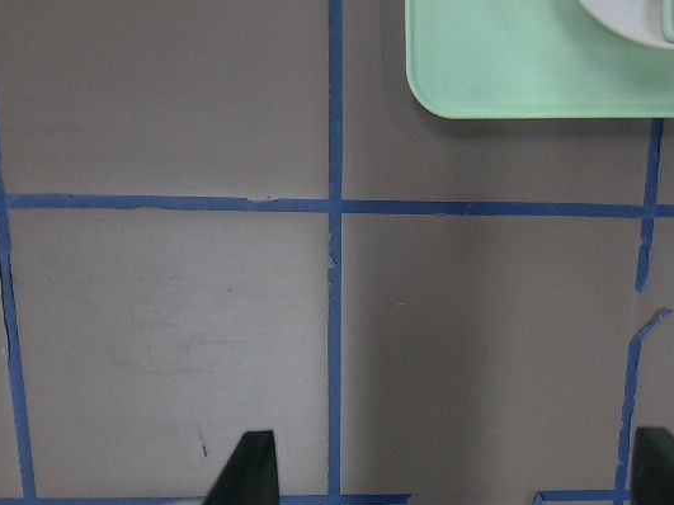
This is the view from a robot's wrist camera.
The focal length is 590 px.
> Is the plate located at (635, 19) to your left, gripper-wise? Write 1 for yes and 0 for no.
0
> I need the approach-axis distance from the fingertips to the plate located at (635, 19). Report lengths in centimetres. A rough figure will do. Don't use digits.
thirty centimetres
